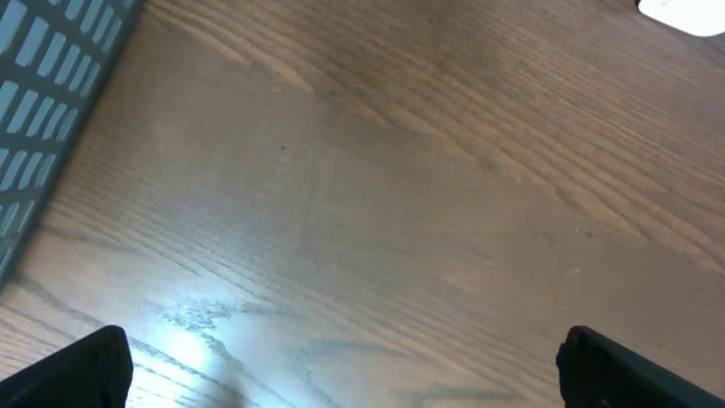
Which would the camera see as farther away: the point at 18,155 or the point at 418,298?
The point at 418,298.
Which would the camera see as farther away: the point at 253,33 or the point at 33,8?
The point at 253,33.
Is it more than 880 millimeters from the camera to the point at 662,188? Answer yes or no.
No.
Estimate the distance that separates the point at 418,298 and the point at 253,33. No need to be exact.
276 millimeters.
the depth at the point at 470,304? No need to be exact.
414 millimeters.
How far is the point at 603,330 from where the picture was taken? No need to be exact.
434 millimeters.
